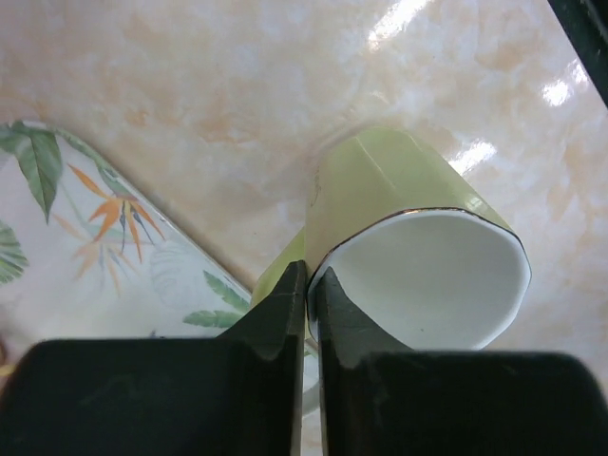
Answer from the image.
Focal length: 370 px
What's the lateral misalignment of the light green mug near (419,251) relative to the jaws in centimeters? Number only. Use signs: + is right. Answer: 5.1
